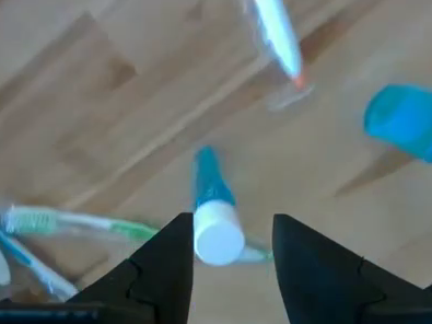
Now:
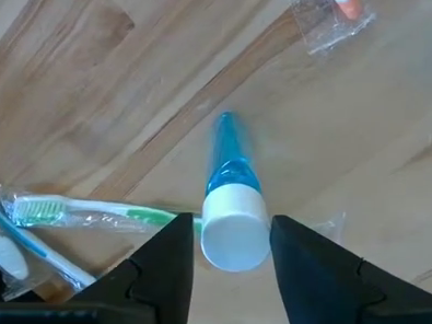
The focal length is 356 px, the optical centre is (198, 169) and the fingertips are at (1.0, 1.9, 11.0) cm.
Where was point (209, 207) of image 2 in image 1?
[200, 216]
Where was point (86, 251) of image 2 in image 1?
[68, 260]
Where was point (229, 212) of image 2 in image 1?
[216, 221]
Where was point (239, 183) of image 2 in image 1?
[222, 199]
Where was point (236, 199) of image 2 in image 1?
[222, 211]
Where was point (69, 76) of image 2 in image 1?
[74, 107]
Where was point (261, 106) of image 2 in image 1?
[232, 145]
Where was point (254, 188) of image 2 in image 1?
[232, 205]
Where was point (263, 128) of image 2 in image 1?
[232, 161]
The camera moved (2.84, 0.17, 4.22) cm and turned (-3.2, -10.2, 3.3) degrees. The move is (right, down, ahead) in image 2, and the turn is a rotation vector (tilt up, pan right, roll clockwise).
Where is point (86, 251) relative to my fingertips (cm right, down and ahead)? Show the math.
Same point in image 1: (68, 260)
Lens distortion: small
Without the rotation = (68, 260) rotated by (3.2, 10.2, -3.3) degrees = (142, 241)
Parallax in x = 142 - 86 = 56 px
Pixels from centre = 142 - 198 = -56 px
Depth = (focal length · move right - pixels from centre · move ahead) / parallax = (356 · 2.84 - (-56) · 4.22) / 56 = (1011.04 - (-236.32)) / 56 = 1247.36 / 56 = 22.3 cm
Right of the camera = (x - centre x) · depth / focal length = (86 - 198) · 22.3 / 356 = -7.0 cm
Down from the camera = (y - centre y) · depth / focal length = (251 - 169) · 22.3 / 356 = 5.1 cm
Offset = (right, down, depth) - fingertips = (-7.0, 5.1, 22.3) - (1.0, 1.9, 11.0) = (-8.0, 3.2, 11.3) cm
Would the fingertips close on that exact spot? no
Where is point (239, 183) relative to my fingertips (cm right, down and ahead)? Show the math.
Same point in image 1: (222, 199)
Lens distortion: small
Without the rotation = (222, 199) rotated by (3.2, 10.2, -3.3) degrees = (288, 176)
Parallax in x = 288 - 239 = 49 px
Pixels from centre = 288 - 198 = 90 px
Depth = (focal length · move right - pixels from centre · move ahead) / parallax = (356 · 2.84 - 90 · 4.22) / 49 = (1011.04 - 379.8) / 49 = 631.24 / 49 = 12.9 cm
Right of the camera = (x - centre x) · depth / focal length = (239 - 198) · 12.9 / 356 = 1.5 cm
Down from the camera = (y - centre y) · depth / focal length = (183 - 169) · 12.9 / 356 = 0.5 cm
Offset = (right, down, depth) - fingertips = (1.5, 0.5, 12.9) - (1.0, 1.9, 11.0) = (0.5, -1.4, 1.9) cm
Would the fingertips close on that exact spot? no
